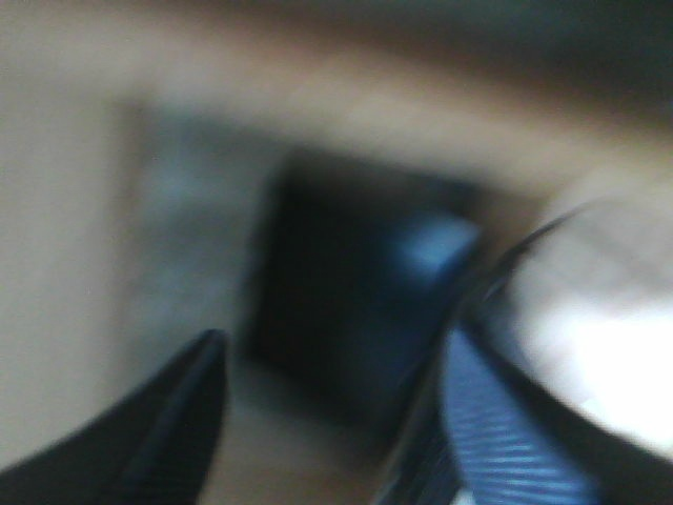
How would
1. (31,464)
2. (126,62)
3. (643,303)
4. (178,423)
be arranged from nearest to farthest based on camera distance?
(31,464)
(178,423)
(126,62)
(643,303)

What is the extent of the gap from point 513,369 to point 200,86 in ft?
0.578

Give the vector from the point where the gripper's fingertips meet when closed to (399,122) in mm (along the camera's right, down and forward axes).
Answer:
(29, -80, 110)

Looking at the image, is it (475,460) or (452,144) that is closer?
(475,460)

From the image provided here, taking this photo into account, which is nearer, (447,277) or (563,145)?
(563,145)

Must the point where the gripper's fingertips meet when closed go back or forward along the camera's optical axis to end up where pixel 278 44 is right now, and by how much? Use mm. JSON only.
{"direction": "forward", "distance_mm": 102}

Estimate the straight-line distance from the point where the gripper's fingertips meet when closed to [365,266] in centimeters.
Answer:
43.2

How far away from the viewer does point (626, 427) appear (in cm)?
27.8

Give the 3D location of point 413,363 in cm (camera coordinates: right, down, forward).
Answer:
(9.0, 14.4, 58.9)

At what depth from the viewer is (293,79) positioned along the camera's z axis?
0.222m

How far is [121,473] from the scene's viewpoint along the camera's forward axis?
0.208 ft

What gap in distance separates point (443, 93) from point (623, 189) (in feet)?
0.311

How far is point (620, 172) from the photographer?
23.1 centimetres

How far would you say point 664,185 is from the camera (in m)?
0.244

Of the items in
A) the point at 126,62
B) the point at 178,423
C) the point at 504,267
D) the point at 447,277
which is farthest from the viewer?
the point at 447,277

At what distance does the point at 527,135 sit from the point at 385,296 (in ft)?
1.122

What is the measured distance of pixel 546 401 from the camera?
0.088 meters

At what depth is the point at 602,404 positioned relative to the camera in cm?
28.7

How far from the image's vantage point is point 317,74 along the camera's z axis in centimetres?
22.2

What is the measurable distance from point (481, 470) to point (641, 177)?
187 millimetres

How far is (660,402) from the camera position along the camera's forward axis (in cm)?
26.8

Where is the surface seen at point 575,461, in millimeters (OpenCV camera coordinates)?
(32, 30, 70)

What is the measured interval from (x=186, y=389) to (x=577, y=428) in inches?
2.48

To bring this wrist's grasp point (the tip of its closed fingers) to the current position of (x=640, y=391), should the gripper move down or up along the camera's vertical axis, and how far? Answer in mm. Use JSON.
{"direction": "down", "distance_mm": 51}

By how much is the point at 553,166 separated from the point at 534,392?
17.0 centimetres

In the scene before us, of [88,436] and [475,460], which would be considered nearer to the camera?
[88,436]

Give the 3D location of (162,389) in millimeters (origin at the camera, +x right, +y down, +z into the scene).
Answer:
(-28, 26, 87)
